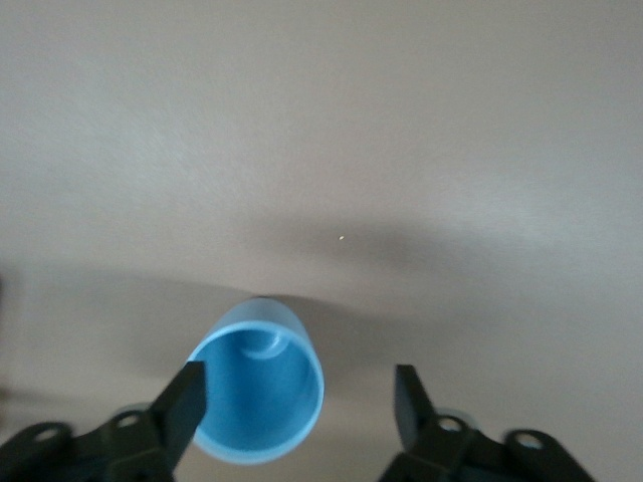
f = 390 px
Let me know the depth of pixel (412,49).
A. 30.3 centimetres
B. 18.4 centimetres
A
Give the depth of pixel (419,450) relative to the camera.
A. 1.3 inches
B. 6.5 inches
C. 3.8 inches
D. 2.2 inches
C
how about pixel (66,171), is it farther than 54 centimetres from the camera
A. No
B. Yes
A
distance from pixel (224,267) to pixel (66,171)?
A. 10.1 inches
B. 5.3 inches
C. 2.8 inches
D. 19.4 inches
B
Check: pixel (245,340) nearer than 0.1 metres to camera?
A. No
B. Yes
A
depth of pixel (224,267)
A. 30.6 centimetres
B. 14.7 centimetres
A
